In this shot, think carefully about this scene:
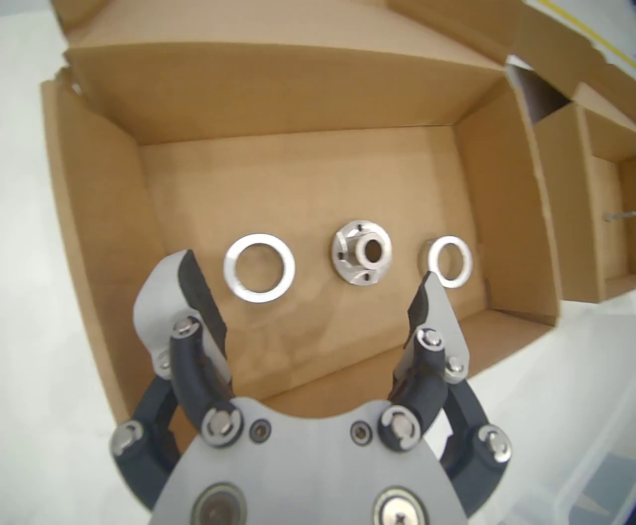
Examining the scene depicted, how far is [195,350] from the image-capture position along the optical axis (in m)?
0.072

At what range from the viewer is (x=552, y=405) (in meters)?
0.298

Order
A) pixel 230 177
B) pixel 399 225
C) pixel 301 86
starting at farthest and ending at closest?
pixel 399 225 > pixel 230 177 > pixel 301 86

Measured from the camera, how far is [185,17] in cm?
12.5

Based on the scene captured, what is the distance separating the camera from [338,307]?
0.202 meters

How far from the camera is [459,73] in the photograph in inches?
7.02

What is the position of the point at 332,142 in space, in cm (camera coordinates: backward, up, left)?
(-20.4, 10.7, -1.9)

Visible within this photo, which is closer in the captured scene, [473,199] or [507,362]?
[473,199]

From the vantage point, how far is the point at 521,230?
0.208m

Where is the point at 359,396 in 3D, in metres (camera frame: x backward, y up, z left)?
(-0.166, -0.093, -0.036)

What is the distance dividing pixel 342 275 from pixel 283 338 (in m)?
0.069

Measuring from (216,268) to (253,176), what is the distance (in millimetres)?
76

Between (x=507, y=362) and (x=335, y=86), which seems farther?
(x=507, y=362)

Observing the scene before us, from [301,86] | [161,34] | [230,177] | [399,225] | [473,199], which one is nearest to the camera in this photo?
[161,34]

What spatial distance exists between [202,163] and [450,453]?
0.687 feet

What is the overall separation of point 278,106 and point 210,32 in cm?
5.7

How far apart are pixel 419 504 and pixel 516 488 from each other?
1.377 feet

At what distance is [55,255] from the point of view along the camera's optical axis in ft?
0.487

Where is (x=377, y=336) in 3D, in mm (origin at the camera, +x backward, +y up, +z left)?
(-213, -63, -61)

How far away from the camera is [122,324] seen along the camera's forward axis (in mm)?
107

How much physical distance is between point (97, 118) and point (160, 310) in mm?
123

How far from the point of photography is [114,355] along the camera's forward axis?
0.321 feet

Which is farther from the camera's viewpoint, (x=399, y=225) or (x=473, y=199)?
(x=473, y=199)
